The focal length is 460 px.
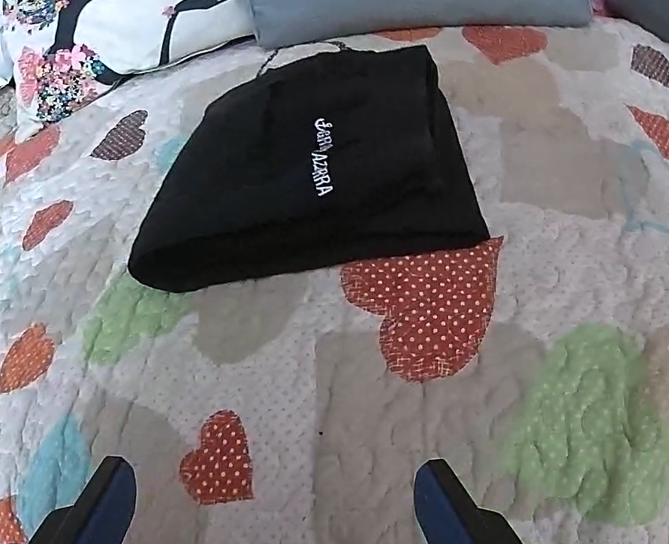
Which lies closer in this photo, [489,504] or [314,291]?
[489,504]

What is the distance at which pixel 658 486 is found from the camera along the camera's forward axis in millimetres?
147

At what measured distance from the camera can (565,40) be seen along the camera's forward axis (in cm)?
38.4

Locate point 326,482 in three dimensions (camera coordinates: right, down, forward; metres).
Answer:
(-0.002, 0.090, 0.185)

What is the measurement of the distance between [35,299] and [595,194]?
0.415m

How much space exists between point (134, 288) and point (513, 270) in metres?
0.235

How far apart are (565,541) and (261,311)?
190 mm

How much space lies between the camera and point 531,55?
1.227 feet

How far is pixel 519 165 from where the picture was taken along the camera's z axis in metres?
0.287

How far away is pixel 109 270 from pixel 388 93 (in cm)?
23.1

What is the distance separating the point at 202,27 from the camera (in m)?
0.467

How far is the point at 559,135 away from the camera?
30.2cm

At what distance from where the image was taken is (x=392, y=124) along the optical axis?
246mm

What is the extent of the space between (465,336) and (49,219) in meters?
0.388

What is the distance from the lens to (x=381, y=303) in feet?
0.775

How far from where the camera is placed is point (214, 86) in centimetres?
45.6

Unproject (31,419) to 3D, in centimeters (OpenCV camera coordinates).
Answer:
(-19.2, 8.9, 23.7)

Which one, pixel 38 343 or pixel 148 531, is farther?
pixel 38 343

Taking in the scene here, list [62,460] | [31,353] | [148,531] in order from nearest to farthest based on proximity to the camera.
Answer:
[148,531]
[62,460]
[31,353]

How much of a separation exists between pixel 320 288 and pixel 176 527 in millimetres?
144

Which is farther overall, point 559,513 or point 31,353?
point 31,353

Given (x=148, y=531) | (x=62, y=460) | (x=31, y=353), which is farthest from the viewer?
(x=31, y=353)

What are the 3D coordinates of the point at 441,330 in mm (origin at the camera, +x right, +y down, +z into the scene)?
(53, 27, 221)
